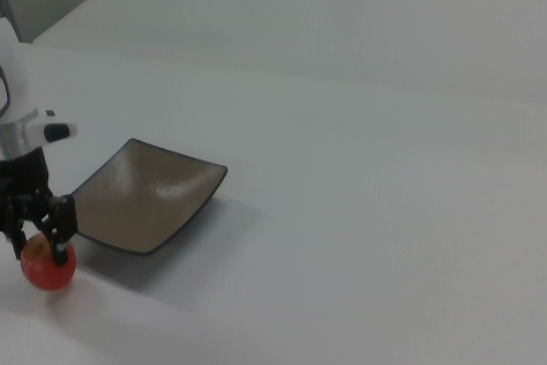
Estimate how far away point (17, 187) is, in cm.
89.4
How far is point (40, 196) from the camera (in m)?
0.913
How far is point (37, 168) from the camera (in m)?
0.905
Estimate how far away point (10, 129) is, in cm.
86.1
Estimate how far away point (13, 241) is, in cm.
97.3
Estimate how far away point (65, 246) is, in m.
0.948
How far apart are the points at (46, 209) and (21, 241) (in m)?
0.095
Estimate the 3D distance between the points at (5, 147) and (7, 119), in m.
0.036
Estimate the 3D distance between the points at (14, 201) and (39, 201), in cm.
4.4
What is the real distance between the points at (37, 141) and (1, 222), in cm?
16.9
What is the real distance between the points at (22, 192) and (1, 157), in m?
0.057
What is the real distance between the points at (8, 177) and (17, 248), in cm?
14.2
